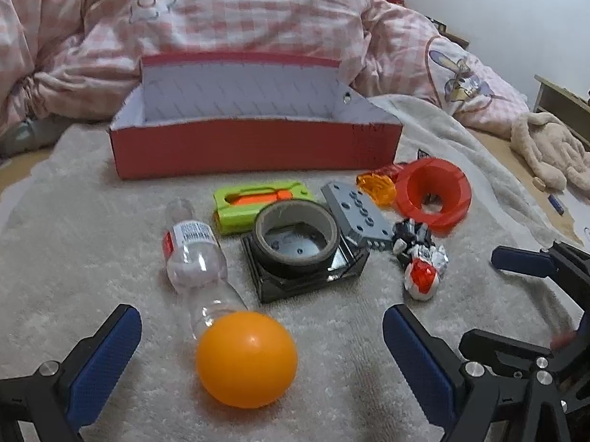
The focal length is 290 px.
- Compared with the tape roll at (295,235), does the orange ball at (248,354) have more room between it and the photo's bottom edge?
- no
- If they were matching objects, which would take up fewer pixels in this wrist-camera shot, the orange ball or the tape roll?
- the tape roll
